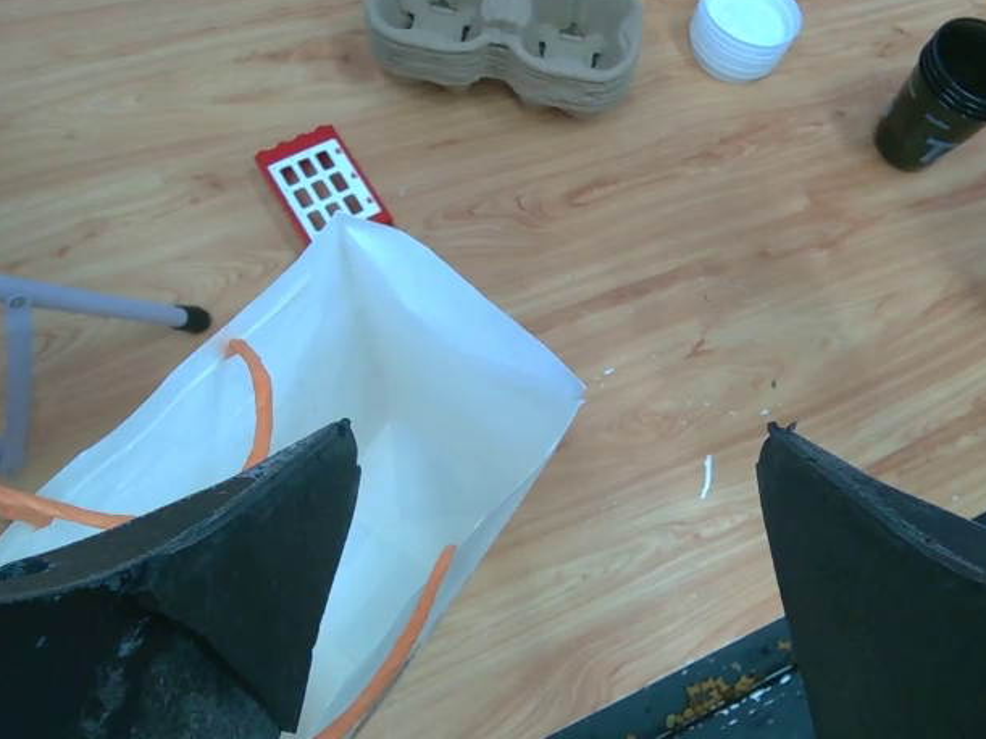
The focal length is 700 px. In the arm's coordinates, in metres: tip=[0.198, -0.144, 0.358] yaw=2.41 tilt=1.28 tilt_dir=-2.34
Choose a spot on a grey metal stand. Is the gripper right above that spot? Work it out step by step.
Grey metal stand: pixel (15, 296)
Spot straight below the gripper: (490, 575)
Error right in the picture ≈ -0.244 m
Error up in the picture ≈ 0.113 m
Picture right, in the arm's axes = (cos(yaw), sin(yaw)) = (cos(2.41), sin(2.41)) = (-0.744, 0.668)
Picture up, in the arm's axes = (-sin(yaw), cos(yaw)) = (-0.668, -0.744)
Move = error right × picture right + error up × picture up = -0.244 × (-0.744, 0.668) + 0.113 × (-0.668, -0.744) = (0.106, -0.247) m
Target = tip + move = (0.198, -0.144) + (0.106, -0.247) = (0.304, -0.391) m
Distance to move = √(0.106² + (-0.247)²) = 0.269 m
Lined up (within 0.02 m)? 0.269 ≥ 0.02, so no
